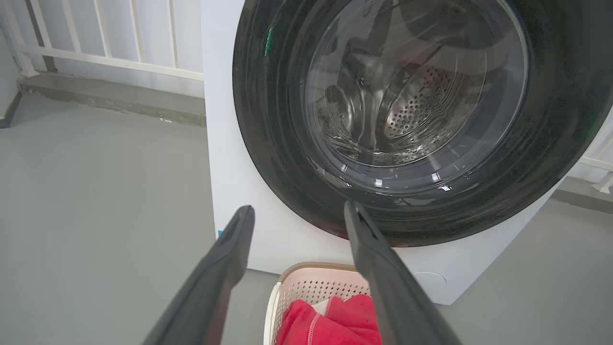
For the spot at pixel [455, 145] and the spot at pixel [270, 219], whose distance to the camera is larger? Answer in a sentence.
The farther one is the spot at pixel [270, 219].
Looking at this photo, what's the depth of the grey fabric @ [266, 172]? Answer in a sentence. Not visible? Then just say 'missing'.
missing
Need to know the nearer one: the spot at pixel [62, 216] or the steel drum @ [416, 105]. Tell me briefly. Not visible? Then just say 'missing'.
Looks like the steel drum @ [416, 105].
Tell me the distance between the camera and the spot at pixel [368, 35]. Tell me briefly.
Roughly 305 millimetres.
